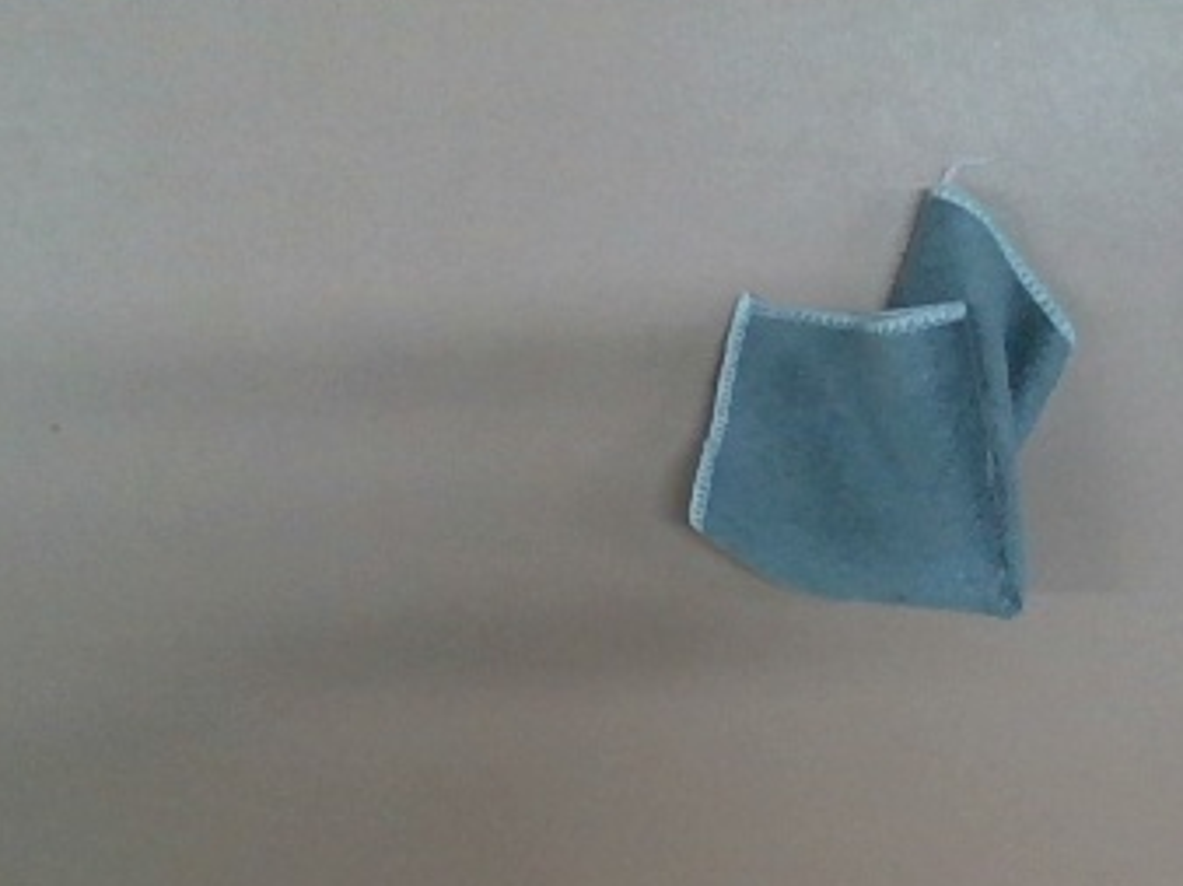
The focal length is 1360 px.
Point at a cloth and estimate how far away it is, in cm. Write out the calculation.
Pixel: (859, 460)
Edges: (848, 598), (926, 195)
Apparent size = sqrt((926 - 848)^2 + (598 - 195)^2) = 410 px
Physical size: about 15.3 cm
Depth = focal length * physical size / apparent size = 1360 * 15.3 / 410 = 50.8 cm
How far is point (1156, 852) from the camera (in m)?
0.569
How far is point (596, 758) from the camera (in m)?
0.567
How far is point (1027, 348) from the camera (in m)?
0.498
